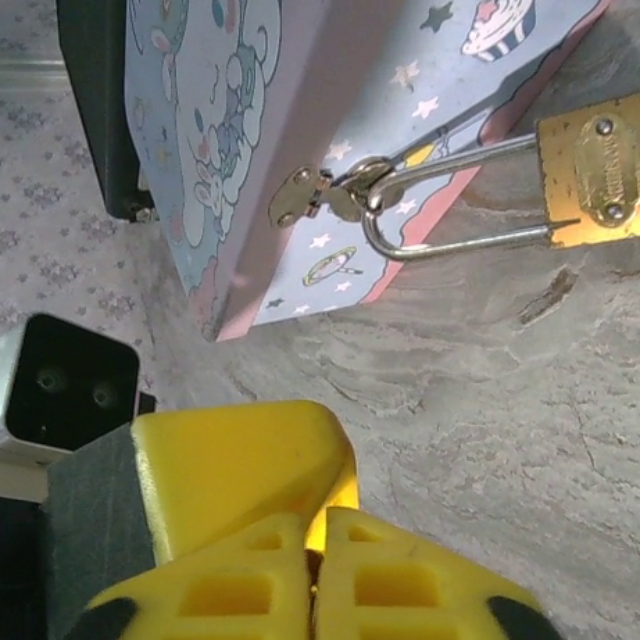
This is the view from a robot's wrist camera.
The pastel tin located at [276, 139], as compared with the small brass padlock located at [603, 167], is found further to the left in the image.
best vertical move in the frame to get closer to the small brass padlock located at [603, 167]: up
